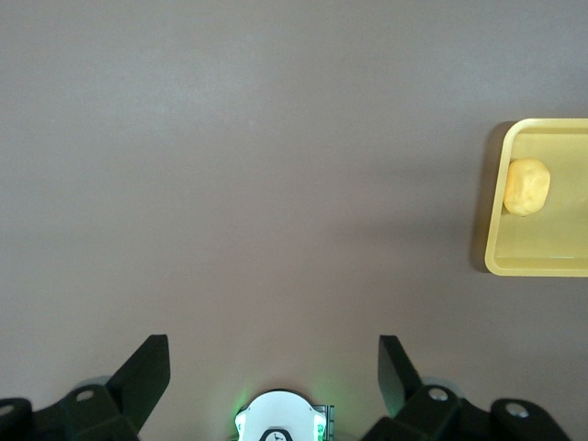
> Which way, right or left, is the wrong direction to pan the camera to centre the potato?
left
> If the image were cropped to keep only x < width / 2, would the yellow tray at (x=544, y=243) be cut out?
yes
